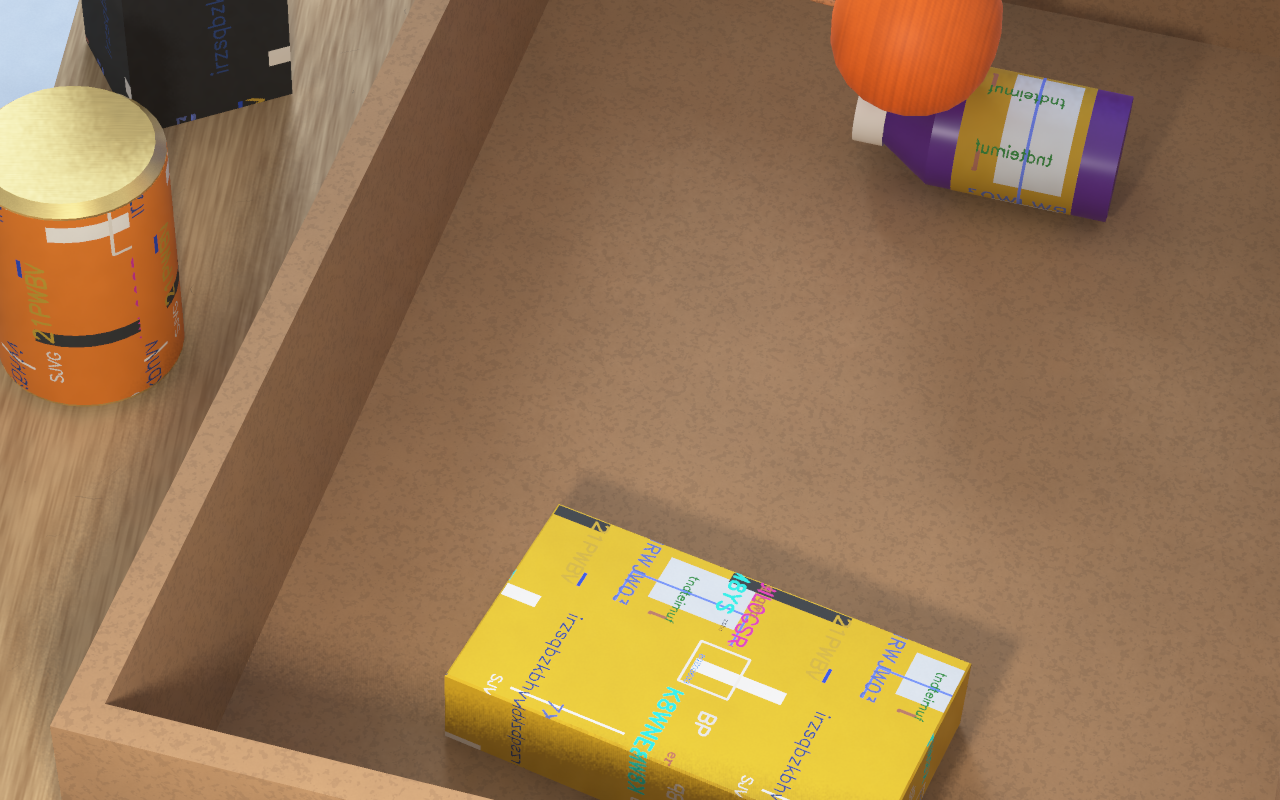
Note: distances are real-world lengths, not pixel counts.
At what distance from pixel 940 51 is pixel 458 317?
0.223 meters

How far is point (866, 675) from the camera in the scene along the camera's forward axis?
3.611 ft

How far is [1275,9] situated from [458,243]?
0.385 m

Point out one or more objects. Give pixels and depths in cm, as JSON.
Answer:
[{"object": "can", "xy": [86, 247], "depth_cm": 115.9}, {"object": "bottle", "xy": [1014, 142], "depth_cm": 128.7}]

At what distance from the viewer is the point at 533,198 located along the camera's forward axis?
131.5 cm

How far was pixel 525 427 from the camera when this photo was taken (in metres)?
1.225

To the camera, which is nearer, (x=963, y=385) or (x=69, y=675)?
(x=69, y=675)

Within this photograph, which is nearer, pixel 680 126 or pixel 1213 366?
pixel 1213 366

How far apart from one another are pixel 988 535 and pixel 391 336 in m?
0.253

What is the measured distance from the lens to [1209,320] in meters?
1.282

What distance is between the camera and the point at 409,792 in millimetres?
959

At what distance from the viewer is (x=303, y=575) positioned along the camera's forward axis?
116.8 centimetres

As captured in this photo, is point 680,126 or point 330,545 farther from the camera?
point 680,126

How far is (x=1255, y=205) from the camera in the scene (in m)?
1.331

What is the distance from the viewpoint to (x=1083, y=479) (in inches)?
47.96

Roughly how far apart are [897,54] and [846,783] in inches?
12.58

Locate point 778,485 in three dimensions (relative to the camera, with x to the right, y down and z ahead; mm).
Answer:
(54, 33, 1209)

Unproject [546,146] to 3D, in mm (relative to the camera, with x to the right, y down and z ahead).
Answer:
(-40, -109, 1337)
